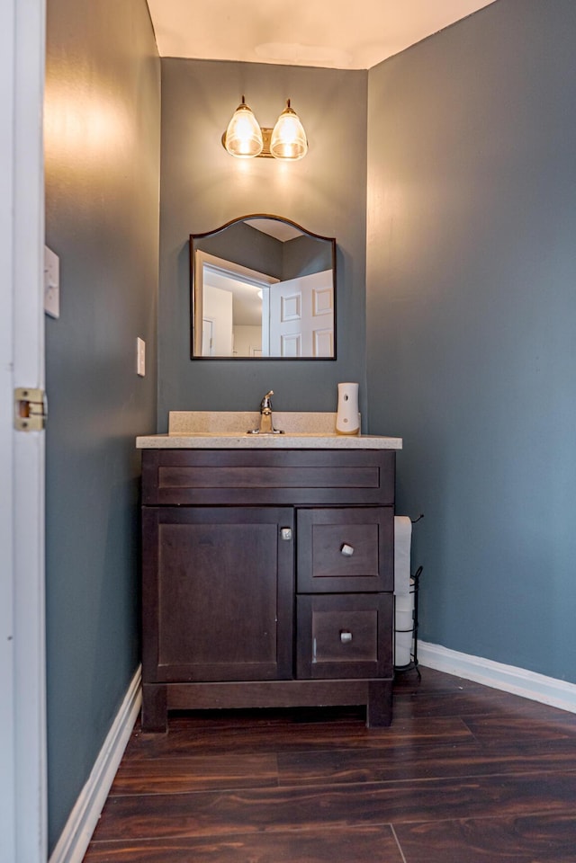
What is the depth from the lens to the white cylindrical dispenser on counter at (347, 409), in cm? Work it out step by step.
Opposite edges: (347, 382), (347, 435)
Physical size across the view: about 21.0 cm
Size in pixels = 435 - 382 = 53 px
Focal length: about 450 px
Depth = focal length * physical size / size in pixels = 450 * 21.0 / 53 = 178.3 cm
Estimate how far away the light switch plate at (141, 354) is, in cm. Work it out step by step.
Opposite edges: (141, 338), (140, 377)
Physical size across the view: about 13.2 cm
Size in pixels = sqrt((141 - 140)^2 + (377 - 338)^2) = 39 px
Depth = focal length * physical size / size in pixels = 450 * 13.2 / 39 = 152.3 cm
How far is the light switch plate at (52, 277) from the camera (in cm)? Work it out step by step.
Opposite edges: (51, 250), (51, 318)
Physical size across the view: about 12.5 cm
Size in pixels = 318 - 250 = 68 px
Depth = focal length * physical size / size in pixels = 450 * 12.5 / 68 = 82.7 cm
